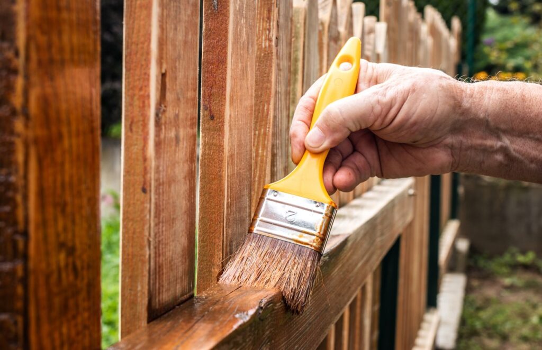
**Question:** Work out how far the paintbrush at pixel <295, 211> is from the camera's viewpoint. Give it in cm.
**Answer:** The paintbrush at pixel <295, 211> sits about 53 cm away.

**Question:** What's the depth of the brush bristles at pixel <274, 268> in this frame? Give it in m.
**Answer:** Its depth is about 0.52 m.

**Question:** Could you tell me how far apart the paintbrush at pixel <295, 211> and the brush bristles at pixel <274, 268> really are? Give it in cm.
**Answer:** 4 cm or so.

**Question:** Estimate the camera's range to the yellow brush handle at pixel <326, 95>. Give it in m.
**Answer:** 0.58 m or so.

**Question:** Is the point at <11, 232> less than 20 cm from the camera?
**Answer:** no

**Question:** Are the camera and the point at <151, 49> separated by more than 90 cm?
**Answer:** no

